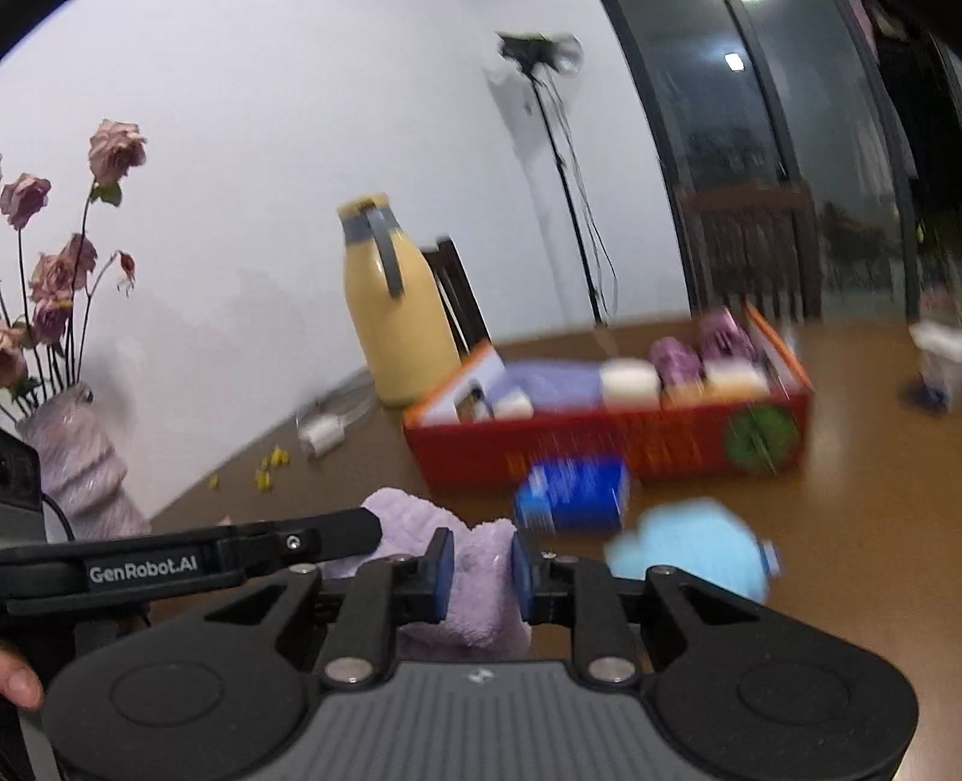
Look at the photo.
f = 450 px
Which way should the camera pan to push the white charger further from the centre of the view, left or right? right
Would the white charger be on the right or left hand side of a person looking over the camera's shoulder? left
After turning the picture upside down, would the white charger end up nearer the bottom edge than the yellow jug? no
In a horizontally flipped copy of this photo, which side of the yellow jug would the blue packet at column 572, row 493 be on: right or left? left
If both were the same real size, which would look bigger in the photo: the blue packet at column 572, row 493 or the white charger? the blue packet
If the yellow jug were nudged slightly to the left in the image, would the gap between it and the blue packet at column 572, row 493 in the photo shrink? no
